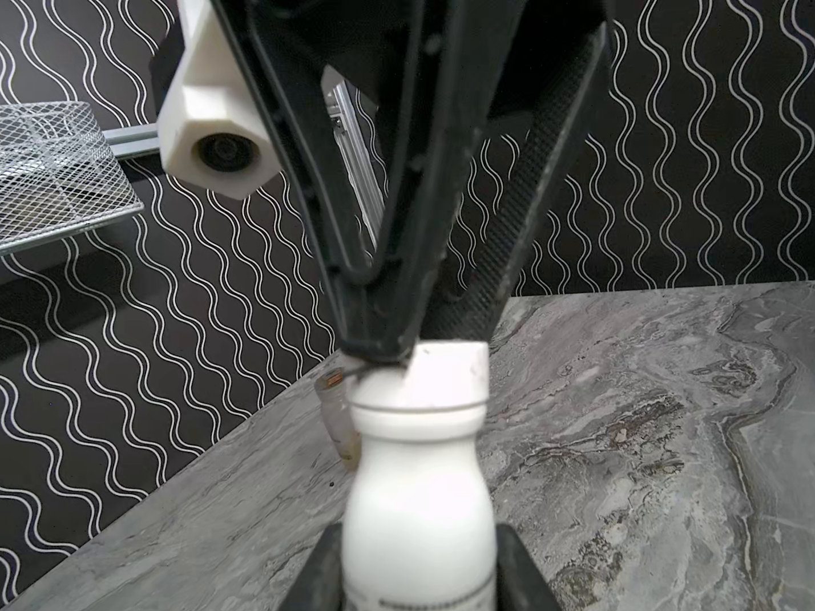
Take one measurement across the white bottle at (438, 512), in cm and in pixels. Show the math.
True span ≈ 3.0 cm
Edge pixels: (345, 512), (493, 512)
Apparent span = 493 − 345 = 148 px
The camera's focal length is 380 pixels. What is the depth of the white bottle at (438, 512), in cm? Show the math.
Depth = focal length × true span ÷ apparent span = 380 × 3.0 ÷ 148 = 7.7 cm
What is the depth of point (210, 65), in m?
0.114
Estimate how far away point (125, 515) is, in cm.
47.4
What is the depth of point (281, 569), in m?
0.326
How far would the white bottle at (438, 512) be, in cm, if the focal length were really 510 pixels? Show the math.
Depth = focal length × true span ÷ apparent span = 510 × 3.0 ÷ 148 = 10.3 cm
